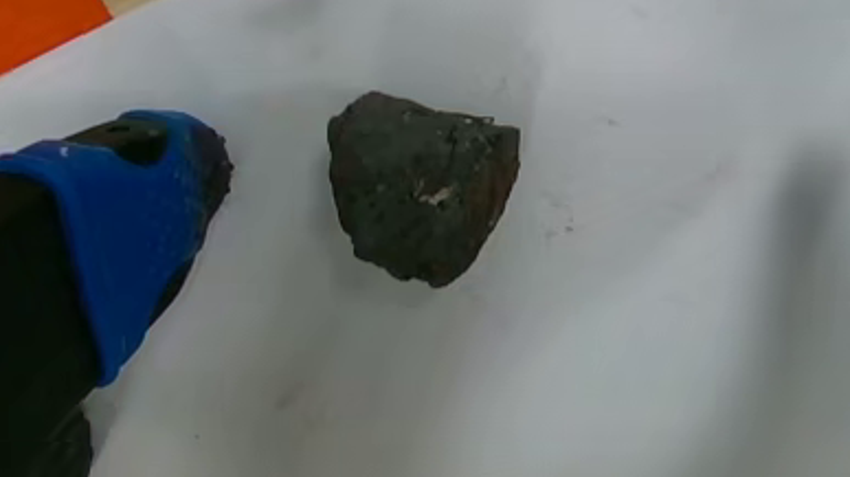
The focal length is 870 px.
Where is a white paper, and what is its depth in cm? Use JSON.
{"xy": [662, 431], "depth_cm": 15.0}
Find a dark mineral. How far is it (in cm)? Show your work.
Location: (422, 179)
Edges: (331, 172), (502, 213)
Apparent size = sqrt((502 - 331)^2 + (213 - 172)^2) = 176 px
Real size: about 2.3 cm
Depth = focal length * real size / apparent size = 870 * 2.3 / 176 = 11.4 cm
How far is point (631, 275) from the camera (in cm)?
13.9
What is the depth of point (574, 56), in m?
0.12
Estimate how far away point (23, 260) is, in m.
0.08
